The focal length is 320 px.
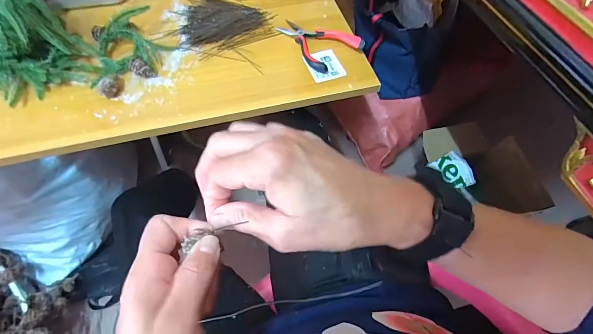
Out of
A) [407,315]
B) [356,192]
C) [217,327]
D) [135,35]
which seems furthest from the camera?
[135,35]

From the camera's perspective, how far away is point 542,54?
0.294 metres

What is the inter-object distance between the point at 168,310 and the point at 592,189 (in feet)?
1.201

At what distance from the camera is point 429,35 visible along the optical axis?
0.664m

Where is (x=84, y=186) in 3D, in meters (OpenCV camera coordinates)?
(-0.459, 0.042, 0.692)

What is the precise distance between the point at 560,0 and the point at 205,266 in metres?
0.348

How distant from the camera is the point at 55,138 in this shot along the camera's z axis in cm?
41.1

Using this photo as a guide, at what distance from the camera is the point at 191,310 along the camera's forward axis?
0.179m

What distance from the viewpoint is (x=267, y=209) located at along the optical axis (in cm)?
19.7

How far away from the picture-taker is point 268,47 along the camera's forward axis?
501 millimetres

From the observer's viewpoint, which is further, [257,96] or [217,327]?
[257,96]

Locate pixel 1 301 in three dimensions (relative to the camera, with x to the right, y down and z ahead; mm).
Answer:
(-652, 297, 706)

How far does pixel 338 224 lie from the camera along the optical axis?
0.182 meters

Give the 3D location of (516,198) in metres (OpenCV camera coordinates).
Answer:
(0.470, 0.067, 0.685)

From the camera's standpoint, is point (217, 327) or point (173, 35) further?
point (173, 35)

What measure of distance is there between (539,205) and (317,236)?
2.114ft

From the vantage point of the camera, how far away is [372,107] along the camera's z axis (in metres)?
0.860

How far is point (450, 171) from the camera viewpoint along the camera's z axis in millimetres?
668

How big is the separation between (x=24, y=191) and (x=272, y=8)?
22.49 inches

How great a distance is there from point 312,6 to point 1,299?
0.898 m

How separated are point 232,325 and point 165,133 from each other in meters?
0.262

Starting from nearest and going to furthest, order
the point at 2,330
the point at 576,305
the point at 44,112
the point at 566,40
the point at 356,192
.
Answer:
the point at 356,192 → the point at 576,305 → the point at 566,40 → the point at 44,112 → the point at 2,330

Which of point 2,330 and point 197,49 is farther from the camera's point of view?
point 2,330
